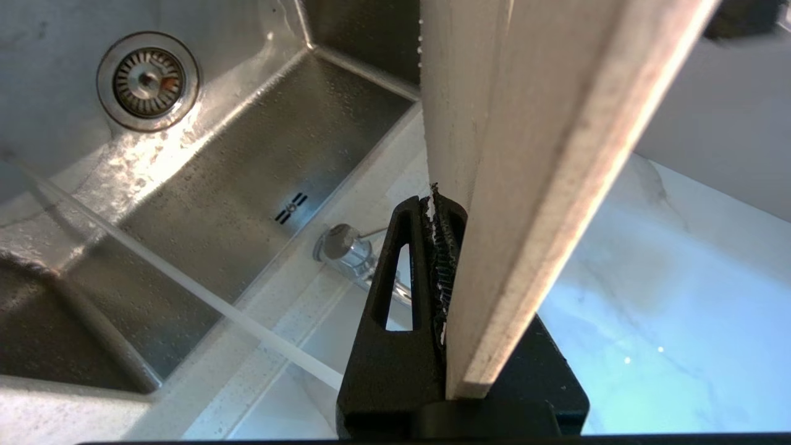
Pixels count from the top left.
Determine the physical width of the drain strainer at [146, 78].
111 mm
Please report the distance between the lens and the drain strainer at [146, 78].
458 mm
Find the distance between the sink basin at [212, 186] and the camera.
529 mm
